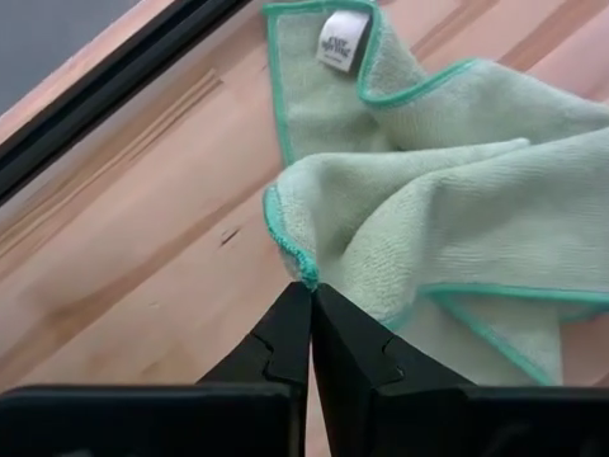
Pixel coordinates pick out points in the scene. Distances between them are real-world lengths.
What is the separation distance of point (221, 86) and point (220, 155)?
42 millimetres

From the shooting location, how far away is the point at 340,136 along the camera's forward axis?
24.5 centimetres

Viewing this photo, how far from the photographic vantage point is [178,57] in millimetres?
247

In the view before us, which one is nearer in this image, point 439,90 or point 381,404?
point 381,404

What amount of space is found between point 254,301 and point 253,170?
0.080 metres

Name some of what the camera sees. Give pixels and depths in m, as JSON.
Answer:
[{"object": "black frame rail", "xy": [58, 140], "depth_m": 0.235}]

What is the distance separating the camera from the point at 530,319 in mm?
237

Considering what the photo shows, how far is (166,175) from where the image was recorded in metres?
0.249

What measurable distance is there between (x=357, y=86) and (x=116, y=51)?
5.61 inches

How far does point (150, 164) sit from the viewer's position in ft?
0.816

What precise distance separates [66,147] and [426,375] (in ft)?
0.837

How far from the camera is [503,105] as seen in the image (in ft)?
0.738

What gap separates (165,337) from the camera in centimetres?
25.1

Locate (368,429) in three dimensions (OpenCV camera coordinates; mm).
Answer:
(10, 30, 62)

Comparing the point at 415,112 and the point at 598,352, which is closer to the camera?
the point at 415,112

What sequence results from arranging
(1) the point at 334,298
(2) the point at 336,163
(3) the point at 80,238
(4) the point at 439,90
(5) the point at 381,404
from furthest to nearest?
1. (3) the point at 80,238
2. (4) the point at 439,90
3. (2) the point at 336,163
4. (1) the point at 334,298
5. (5) the point at 381,404

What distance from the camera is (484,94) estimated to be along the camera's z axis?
22.4cm

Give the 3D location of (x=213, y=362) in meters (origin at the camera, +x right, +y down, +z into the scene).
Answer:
(-0.057, 0.084, 0.252)
